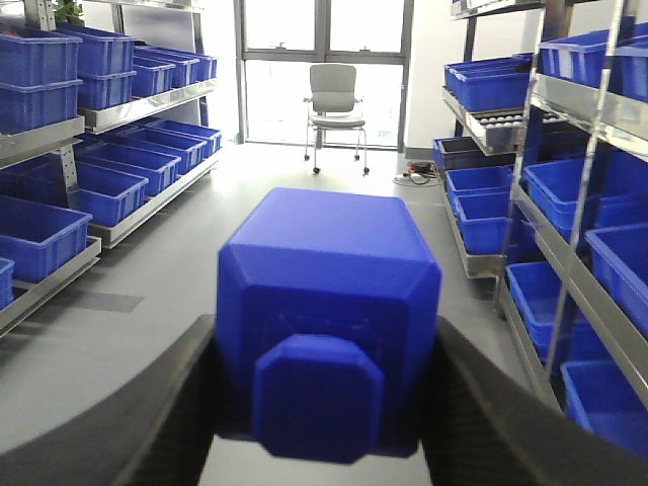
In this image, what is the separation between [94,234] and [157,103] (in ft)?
2.828

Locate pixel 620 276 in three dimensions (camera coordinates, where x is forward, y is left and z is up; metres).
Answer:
(1.038, -0.613, -0.105)

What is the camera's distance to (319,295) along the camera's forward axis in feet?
0.309

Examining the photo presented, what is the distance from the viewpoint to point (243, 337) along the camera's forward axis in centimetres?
9.7

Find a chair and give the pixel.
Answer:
[334,96]

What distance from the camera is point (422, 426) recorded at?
10.7 centimetres

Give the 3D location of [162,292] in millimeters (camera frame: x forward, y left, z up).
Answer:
(2255, 722, -298)

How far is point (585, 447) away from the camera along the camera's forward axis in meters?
0.069

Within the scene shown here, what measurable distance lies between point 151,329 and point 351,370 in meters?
2.033

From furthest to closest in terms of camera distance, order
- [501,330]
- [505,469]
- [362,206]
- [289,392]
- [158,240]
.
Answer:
[158,240] → [501,330] → [362,206] → [289,392] → [505,469]

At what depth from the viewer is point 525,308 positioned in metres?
1.643

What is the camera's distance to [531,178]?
1.718 m

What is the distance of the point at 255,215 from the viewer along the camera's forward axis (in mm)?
138

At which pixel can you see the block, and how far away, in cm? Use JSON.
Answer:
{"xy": [329, 294], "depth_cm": 9.4}

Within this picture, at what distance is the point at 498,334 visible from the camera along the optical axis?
199.7 centimetres

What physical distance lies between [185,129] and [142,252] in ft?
4.944

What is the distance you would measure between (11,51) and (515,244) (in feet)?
6.416

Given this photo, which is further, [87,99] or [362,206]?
[87,99]

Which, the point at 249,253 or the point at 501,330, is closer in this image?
the point at 249,253
